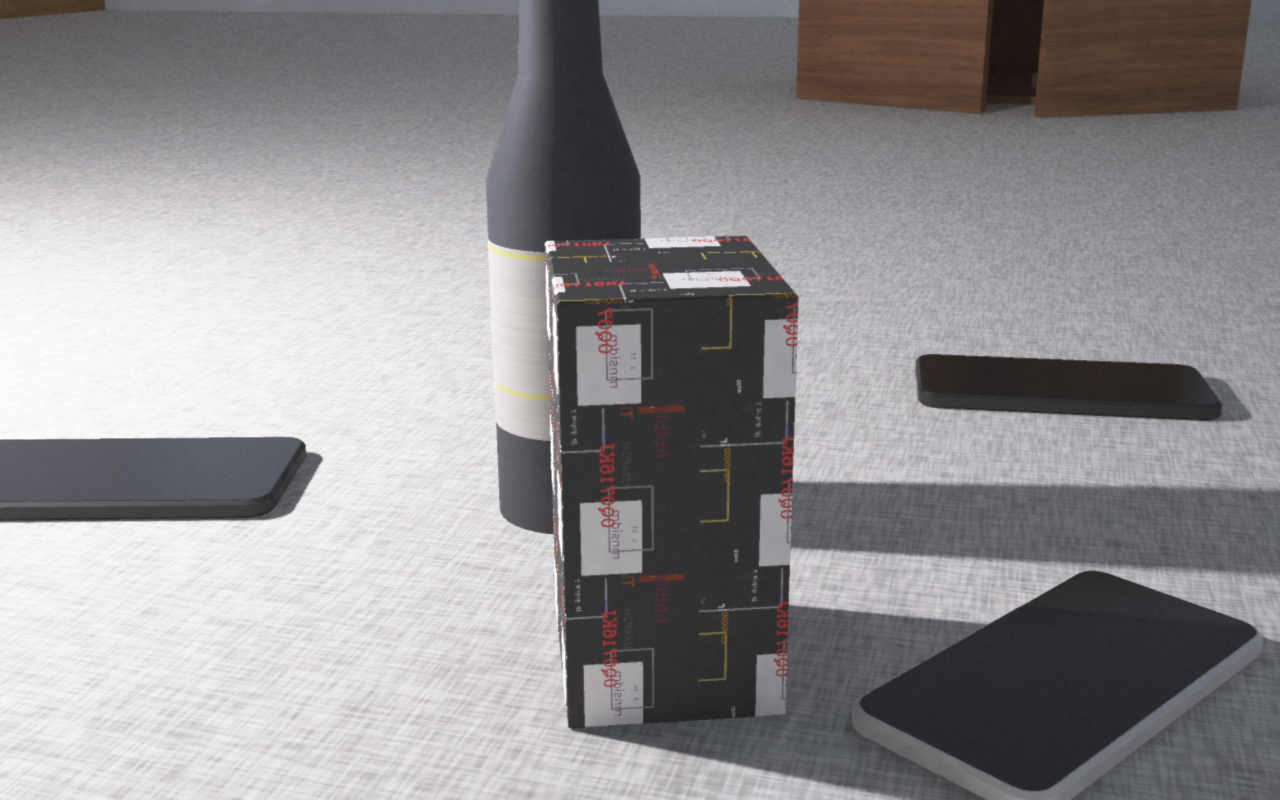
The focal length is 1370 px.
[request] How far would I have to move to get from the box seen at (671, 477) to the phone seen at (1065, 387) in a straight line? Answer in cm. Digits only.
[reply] 36.7
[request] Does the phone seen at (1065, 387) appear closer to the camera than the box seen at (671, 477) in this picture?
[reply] No.
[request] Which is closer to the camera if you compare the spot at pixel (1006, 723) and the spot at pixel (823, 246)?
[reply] spot at pixel (1006, 723)
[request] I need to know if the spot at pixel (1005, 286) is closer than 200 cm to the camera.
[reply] Yes.
